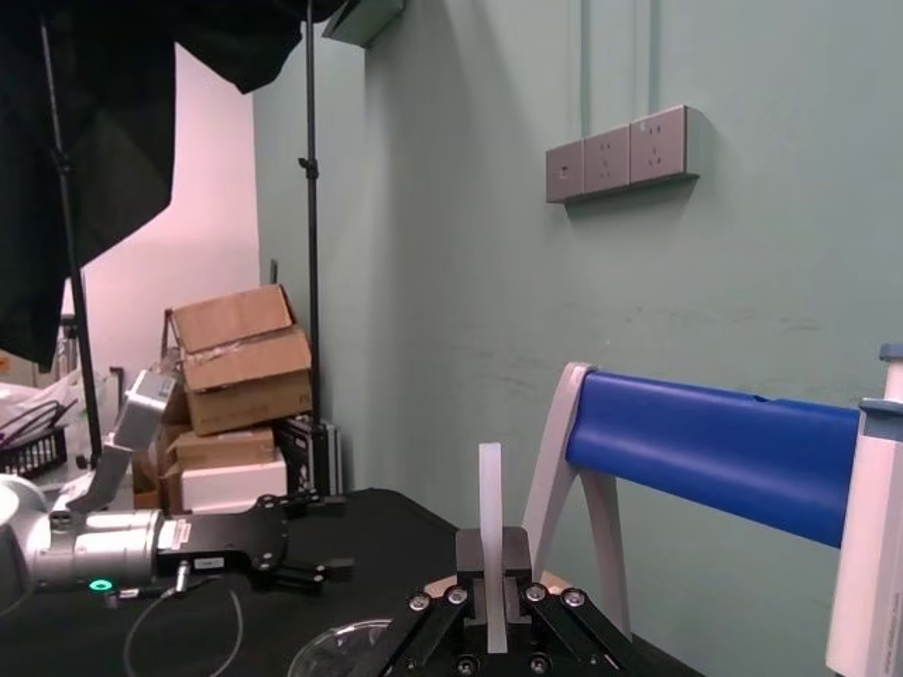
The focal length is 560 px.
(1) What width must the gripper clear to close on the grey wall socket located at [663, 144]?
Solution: 3.6 inches or so.
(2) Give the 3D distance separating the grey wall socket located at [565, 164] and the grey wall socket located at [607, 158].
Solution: Roughly 3.5 inches.
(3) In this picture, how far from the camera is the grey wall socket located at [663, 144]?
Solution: About 29.3 inches.
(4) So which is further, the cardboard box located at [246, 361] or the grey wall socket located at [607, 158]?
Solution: I think the cardboard box.
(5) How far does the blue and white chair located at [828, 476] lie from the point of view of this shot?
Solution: I'd say 10.9 inches.
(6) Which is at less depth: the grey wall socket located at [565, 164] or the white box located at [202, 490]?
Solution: The grey wall socket is nearer.
